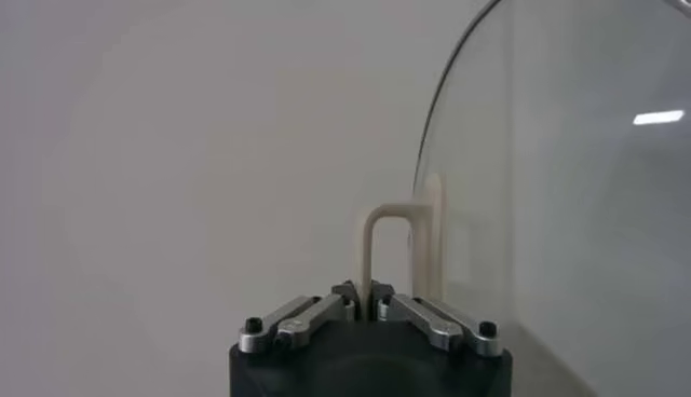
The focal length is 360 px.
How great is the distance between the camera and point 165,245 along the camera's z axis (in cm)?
55.5

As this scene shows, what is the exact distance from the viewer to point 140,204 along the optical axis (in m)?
0.556

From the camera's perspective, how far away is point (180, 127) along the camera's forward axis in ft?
1.794

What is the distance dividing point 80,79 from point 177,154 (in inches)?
8.03

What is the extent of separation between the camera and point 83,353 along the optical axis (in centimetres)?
57.0

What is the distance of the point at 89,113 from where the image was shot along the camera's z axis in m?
0.561

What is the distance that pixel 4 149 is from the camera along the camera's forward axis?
1.885 ft

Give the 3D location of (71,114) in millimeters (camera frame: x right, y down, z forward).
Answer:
(-439, -143, 565)

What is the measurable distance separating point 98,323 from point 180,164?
0.290m

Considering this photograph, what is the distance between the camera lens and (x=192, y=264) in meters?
0.554

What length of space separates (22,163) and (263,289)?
44.8cm

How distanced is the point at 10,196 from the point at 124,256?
0.211 m

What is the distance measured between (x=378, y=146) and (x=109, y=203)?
43.2 cm

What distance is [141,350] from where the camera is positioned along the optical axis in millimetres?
566

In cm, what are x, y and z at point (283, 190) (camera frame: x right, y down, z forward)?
(-9.4, -2.1, 53.7)

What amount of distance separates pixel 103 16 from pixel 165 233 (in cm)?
35.6

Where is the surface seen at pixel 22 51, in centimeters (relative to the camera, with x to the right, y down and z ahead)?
(-51.2, -24.2, 56.0)

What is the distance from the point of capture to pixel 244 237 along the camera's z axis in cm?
54.6
